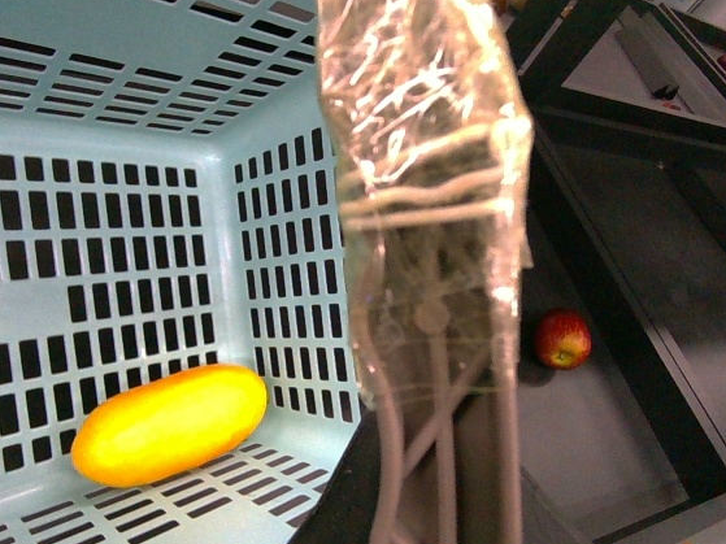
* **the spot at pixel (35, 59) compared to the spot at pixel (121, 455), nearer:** spot at pixel (35, 59)
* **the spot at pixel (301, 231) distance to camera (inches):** 12
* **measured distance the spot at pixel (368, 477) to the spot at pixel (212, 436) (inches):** 10
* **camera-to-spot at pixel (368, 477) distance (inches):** 3
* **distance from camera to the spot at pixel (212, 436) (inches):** 12
